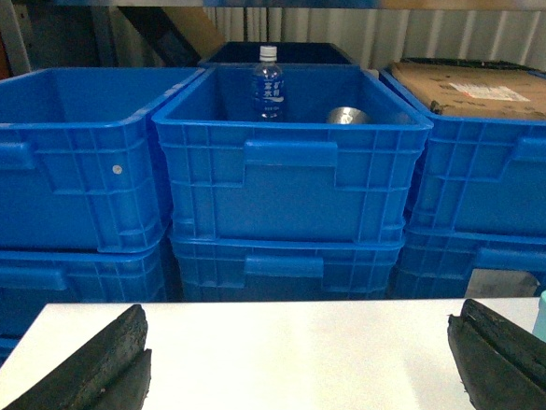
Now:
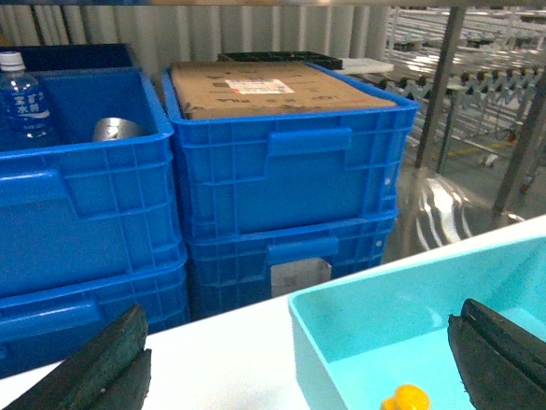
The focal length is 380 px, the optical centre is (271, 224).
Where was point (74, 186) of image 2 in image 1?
[341, 159]
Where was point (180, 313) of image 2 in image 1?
[382, 290]
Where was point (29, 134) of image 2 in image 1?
[263, 115]
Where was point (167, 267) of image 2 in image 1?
[389, 245]
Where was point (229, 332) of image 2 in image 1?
[440, 317]
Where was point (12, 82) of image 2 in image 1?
[264, 70]
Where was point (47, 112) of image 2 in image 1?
[282, 97]
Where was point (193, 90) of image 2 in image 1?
[426, 89]
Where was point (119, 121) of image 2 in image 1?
[354, 111]
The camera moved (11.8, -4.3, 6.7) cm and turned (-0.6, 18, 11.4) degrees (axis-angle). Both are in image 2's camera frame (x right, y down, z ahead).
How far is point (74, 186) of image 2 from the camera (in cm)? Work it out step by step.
In image 1: (341, 159)
Lens distortion: small
With the camera's turn undone = (341, 159) rotated by (0.6, -18, -11.4) degrees = (207, 154)
Disparity in x = 207 - 74 = 133 px
Pixels from centre = 207 - 271 = -64 px
Depth = (focal length * move right - pixels from centre * move ahead) / disparity = (380 * 11.8 - (-64) * 6.7) / 133 = (4484 - (-428.8)) / 133 = 4912.8 / 133 = 36.9 cm
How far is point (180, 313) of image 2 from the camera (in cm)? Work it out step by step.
In image 1: (382, 290)
Lens distortion: small
With the camera's turn undone = (382, 290) rotated by (0.6, -18, -11.4) degrees = (270, 272)
Disparity in x = 270 - 180 = 90 px
Pixels from centre = 270 - 271 = -1 px
Depth = (focal length * move right - pixels from centre * move ahead) / disparity = (380 * 11.8 - (-1) * 6.7) / 90 = (4484 - (-6.7)) / 90 = 4490.7 / 90 = 49.9 cm
